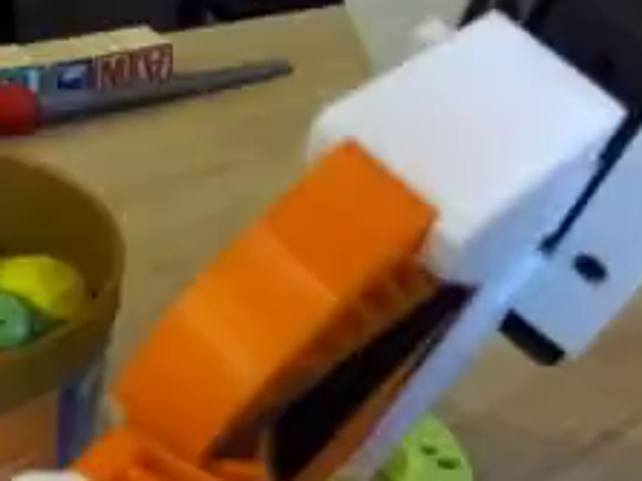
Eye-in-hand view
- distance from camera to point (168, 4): 331.2 centimeters
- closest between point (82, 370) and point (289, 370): point (289, 370)
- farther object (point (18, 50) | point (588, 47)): point (18, 50)
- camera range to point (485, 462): 42.2 centimeters
